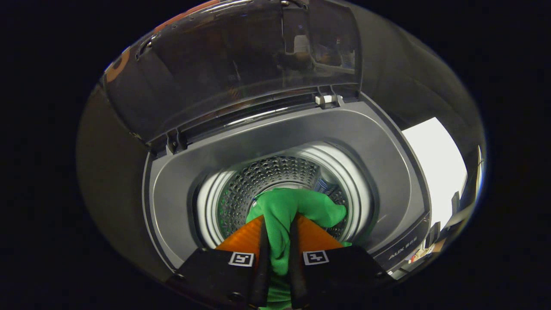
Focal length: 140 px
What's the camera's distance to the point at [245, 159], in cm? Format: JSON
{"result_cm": 20.8}
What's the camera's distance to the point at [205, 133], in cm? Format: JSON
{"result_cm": 17.0}
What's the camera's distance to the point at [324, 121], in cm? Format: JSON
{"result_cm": 17.6}
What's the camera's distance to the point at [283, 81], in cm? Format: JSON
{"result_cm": 14.2}
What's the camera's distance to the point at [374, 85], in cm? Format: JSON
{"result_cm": 55.3}
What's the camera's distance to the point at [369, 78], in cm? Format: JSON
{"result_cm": 52.4}
